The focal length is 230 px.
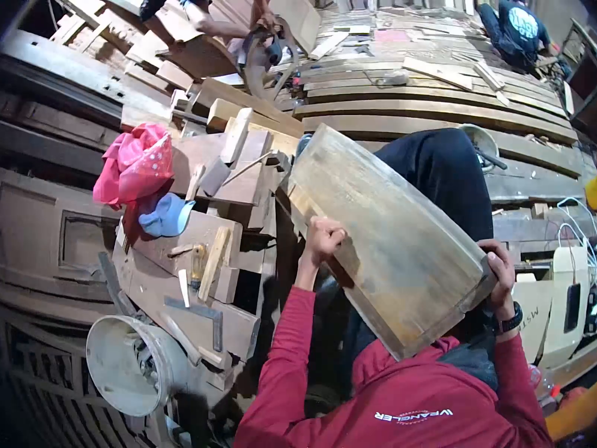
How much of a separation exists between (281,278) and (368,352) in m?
0.437

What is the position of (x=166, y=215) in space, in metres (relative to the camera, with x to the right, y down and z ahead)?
(-0.441, -0.025, 0.673)

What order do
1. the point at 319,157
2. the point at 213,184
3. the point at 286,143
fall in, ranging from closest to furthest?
the point at 319,157 → the point at 213,184 → the point at 286,143

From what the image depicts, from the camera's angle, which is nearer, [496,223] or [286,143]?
[496,223]

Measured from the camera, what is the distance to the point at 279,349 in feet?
1.426

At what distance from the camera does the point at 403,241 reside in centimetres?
40.0

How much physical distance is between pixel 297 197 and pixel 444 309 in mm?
466

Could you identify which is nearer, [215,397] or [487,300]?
[487,300]

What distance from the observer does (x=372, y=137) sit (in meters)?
1.242

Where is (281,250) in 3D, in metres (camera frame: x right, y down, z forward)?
(-0.060, 0.094, 0.793)

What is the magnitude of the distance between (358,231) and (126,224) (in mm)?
970

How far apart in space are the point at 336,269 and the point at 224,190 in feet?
1.226

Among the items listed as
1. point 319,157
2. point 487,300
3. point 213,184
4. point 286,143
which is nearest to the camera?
point 487,300

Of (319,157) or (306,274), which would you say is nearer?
(306,274)

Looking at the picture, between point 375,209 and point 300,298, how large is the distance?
0.248 metres

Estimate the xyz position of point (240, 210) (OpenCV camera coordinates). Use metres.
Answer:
(-0.184, -0.043, 0.714)

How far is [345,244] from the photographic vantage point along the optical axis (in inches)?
19.81

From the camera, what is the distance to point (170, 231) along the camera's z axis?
25.89 inches

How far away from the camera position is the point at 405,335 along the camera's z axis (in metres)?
0.372

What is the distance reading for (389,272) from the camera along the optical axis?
415mm

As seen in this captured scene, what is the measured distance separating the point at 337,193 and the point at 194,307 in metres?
0.500

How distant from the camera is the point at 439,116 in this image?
1.035 m

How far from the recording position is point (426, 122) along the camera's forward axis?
1072 millimetres
